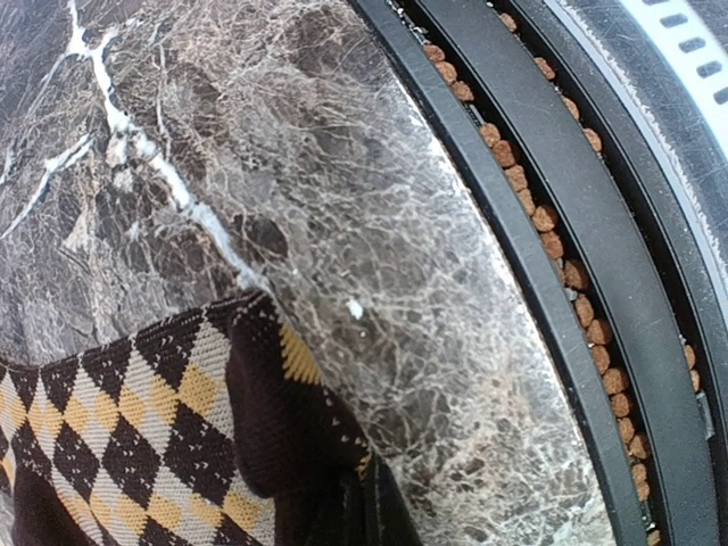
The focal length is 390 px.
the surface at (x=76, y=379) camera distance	10.7cm
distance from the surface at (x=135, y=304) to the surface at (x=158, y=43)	10.1cm
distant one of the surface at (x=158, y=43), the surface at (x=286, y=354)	the surface at (x=158, y=43)
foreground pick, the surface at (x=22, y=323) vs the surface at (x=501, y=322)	the surface at (x=501, y=322)
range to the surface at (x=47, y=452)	10.9cm
